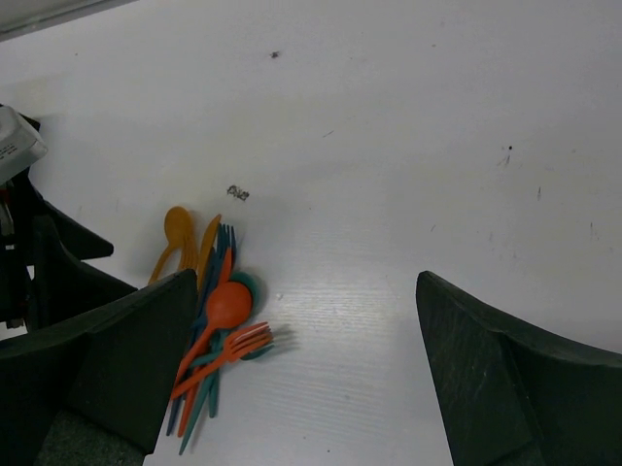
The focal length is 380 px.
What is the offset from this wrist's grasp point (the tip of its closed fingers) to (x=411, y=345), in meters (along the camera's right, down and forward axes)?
(0.081, 0.075, 0.162)

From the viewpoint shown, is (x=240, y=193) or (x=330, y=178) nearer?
(x=330, y=178)

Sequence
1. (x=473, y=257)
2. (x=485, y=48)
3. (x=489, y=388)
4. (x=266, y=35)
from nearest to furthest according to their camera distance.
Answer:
(x=489, y=388), (x=473, y=257), (x=485, y=48), (x=266, y=35)

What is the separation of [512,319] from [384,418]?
24.7 centimetres

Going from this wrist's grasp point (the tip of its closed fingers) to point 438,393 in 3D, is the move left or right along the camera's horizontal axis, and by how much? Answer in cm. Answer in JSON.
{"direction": "right", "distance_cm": 4.4}

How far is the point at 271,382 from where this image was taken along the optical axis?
0.346 metres

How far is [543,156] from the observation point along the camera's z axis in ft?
1.015

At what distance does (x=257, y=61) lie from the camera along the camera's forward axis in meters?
0.444

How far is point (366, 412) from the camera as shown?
311 millimetres

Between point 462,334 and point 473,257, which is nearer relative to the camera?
point 462,334

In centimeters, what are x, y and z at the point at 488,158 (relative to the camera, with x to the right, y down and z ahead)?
(14.4, -6.1, 32.5)

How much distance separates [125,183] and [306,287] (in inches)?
11.06

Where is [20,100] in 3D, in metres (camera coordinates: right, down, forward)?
(-0.477, -0.207, 0.602)

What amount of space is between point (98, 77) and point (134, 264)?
0.302 metres

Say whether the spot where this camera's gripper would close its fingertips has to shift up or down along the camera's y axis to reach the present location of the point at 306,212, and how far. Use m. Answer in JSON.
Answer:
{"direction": "up", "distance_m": 0.037}

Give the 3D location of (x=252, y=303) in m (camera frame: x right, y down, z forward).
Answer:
(-0.064, 0.070, 0.363)

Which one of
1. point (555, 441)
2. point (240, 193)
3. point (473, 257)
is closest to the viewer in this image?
point (555, 441)

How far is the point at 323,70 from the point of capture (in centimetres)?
40.8

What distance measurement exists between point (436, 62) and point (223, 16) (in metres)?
0.288

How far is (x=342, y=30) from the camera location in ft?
1.348

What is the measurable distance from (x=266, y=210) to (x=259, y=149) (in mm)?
70

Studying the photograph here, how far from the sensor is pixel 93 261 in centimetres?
46.0

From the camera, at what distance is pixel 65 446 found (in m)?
0.075

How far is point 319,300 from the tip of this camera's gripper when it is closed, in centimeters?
20.5

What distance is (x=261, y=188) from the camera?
1.310 ft

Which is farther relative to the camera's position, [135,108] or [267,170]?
[135,108]

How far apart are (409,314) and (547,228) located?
5.02 inches
